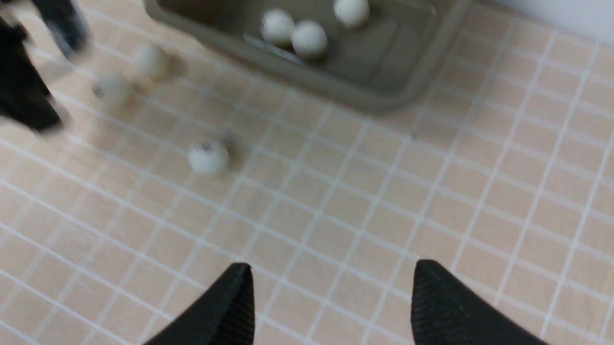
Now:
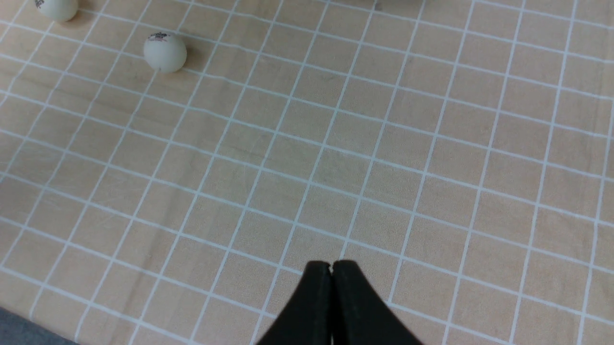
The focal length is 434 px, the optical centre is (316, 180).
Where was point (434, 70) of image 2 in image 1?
[458, 209]
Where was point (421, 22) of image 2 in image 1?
[453, 157]
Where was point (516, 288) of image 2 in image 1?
out of view
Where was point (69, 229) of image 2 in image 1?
[100, 315]
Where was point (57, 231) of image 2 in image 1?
[89, 315]
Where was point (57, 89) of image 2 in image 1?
[102, 170]
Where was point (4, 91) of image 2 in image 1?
[51, 163]
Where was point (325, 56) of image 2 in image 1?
[357, 177]
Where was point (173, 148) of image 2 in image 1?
[204, 249]
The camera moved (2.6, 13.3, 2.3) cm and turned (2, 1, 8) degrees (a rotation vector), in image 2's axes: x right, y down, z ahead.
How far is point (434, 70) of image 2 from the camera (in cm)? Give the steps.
Same point in image 1: (458, 209)
Lens distortion: small
With the camera's turn undone = (458, 209) rotated by (-2, -1, -8) degrees = (454, 205)
Parallax in y = 205 − 70 = 135 px
Pixels from centre = 205 − 180 = 25 px
Depth = (focal length × move down − pixels from centre × move ahead) / parallax = (434 × 13.3 − 25 × 2.3) / 135 = (5772.2 − 57.5) / 135 = 5714.7 / 135 = 42.3 cm
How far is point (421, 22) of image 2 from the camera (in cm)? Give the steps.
Same point in image 1: (453, 157)
Lens distortion: small
With the camera's turn undone = (453, 157) rotated by (-2, -1, -8) degrees = (441, 154)
Parallax in y = 154 − 22 = 132 px
Pixels from centre = 154 − 180 = -26 px
Depth = (focal length × move down − pixels from centre × move ahead) / parallax = (434 × 13.3 − (-26) × 2.3) / 132 = (5772.2 − (-59.8)) / 132 = 5832 / 132 = 44.2 cm
